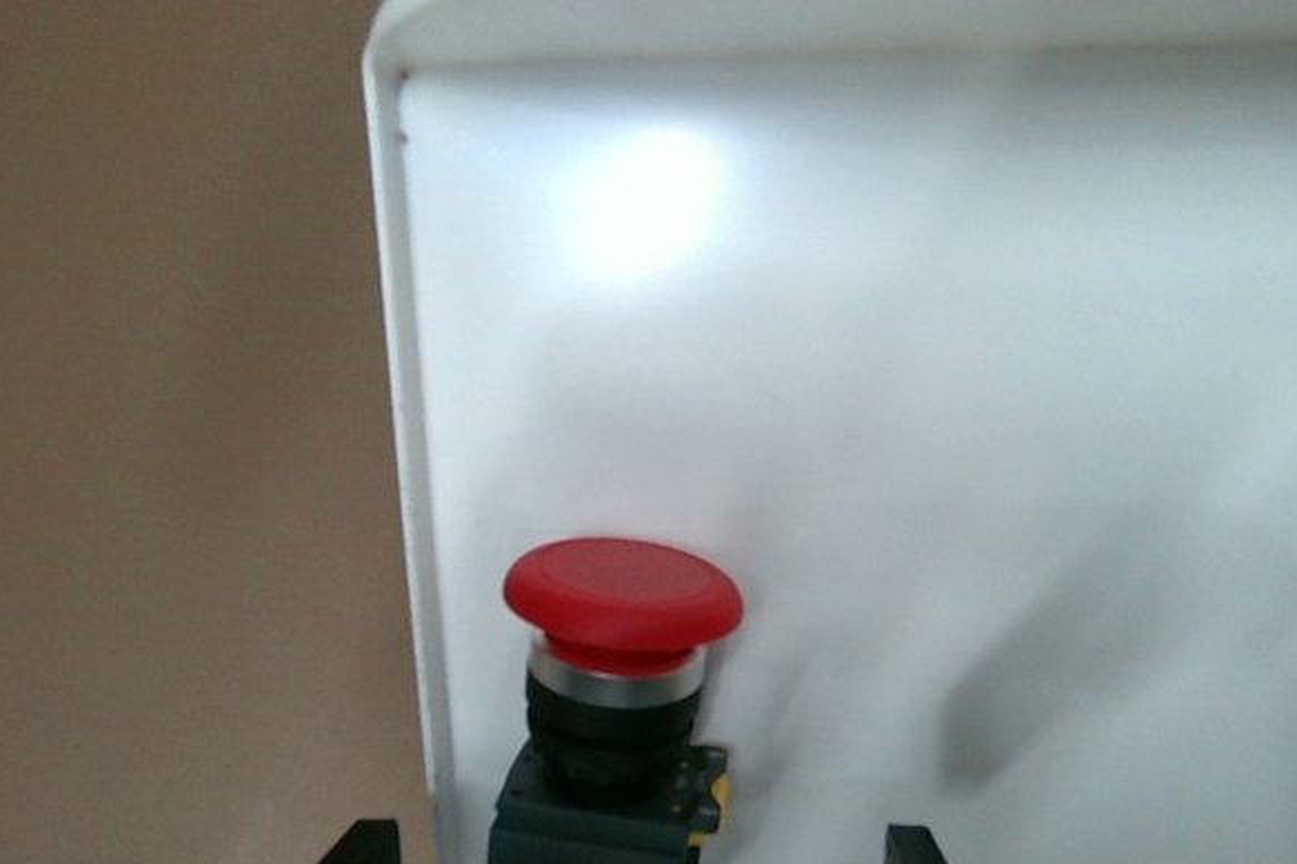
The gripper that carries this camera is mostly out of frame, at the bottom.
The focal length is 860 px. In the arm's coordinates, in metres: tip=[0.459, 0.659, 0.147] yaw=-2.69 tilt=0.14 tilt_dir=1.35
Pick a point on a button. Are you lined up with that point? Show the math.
Button: at (602, 754)
Spot straight below the gripper: (659, 812)
Gap right in the picture ≈ -0.012 m
Gap up in the picture ≈ 0.011 m
Picture right, in the arm's axes = (cos(yaw), sin(yaw)) = (cos(-2.69), sin(-2.69)) = (-0.900, -0.436)
Picture up, in the arm's axes = (-sin(yaw), cos(yaw)) = (0.436, -0.900)
Move = gap right × picture right + gap up × picture up = -0.012 × (-0.900, -0.436) + 0.011 × (0.436, -0.900) = (0.016, -0.005) m
Target = tip + move = (0.459, 0.659) + (0.016, -0.005) = (0.475, 0.654) m
Distance to move = √(0.016² + (-0.005)²) = 0.017 m
Lined up (within 0.02 m)? 0.017 < 0.02, so yes
